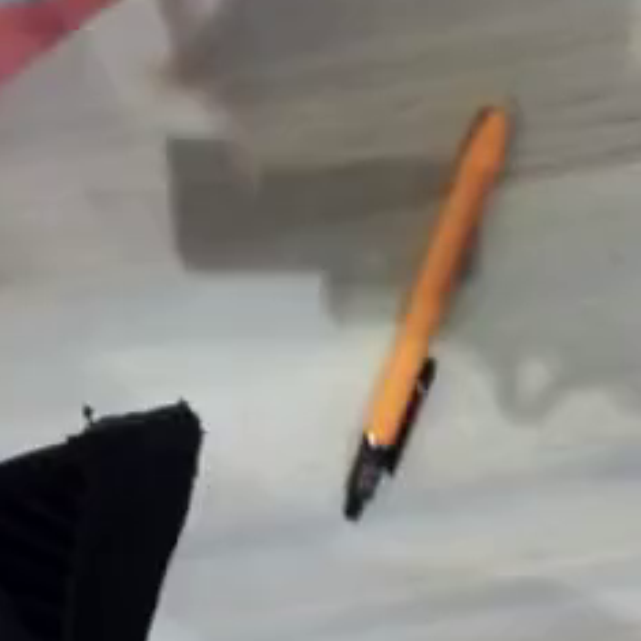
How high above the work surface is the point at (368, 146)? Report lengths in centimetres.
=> 0.0
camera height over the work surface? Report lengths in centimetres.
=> 29.0
